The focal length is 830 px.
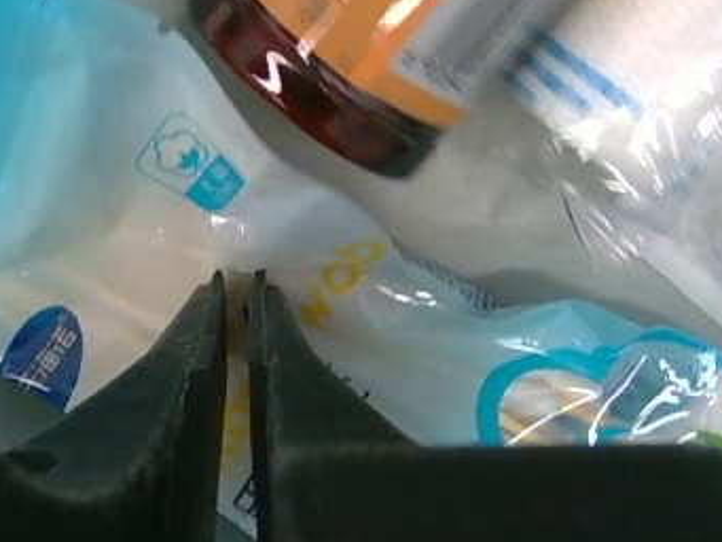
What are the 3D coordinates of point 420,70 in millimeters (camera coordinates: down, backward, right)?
(-27, -112, 8)

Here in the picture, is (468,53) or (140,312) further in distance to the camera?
(140,312)

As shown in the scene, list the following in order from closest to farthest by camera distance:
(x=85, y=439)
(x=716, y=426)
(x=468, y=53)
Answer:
(x=85, y=439)
(x=468, y=53)
(x=716, y=426)

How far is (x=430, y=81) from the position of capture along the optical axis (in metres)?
0.114

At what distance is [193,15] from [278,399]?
5.9cm

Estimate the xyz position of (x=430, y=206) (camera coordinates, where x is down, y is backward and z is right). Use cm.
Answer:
(-1.2, -15.9, 1.3)

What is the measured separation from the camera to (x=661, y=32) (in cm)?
11.9

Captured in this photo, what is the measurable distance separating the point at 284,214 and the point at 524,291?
5.3cm

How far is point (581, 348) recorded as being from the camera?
6.05 inches

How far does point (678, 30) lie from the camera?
0.389ft

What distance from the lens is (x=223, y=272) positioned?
0.468 ft

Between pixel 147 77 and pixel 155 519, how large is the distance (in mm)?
79

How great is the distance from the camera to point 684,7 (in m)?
0.118

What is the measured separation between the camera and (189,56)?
0.388 ft

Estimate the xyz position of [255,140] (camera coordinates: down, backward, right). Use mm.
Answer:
(-20, -127, -16)

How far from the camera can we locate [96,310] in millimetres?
145

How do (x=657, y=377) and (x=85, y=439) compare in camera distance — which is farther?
(x=657, y=377)

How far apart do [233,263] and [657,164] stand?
69 millimetres

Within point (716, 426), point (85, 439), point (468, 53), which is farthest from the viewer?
point (716, 426)

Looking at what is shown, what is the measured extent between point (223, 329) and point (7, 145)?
0.150 feet

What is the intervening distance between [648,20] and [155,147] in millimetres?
75

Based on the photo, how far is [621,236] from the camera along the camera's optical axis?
0.153m
